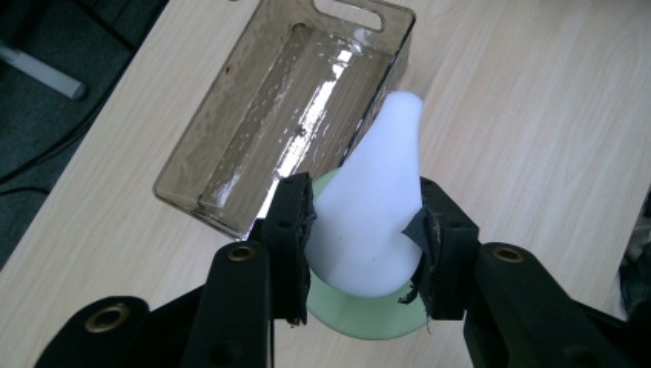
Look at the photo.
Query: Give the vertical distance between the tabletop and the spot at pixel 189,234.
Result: about 0.0 in
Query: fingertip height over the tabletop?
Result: about 9.4 in
